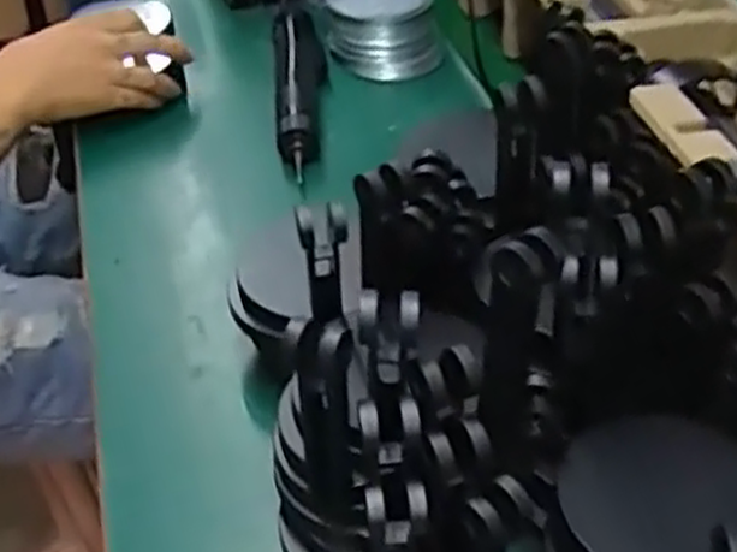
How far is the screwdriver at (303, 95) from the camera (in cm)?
79.9
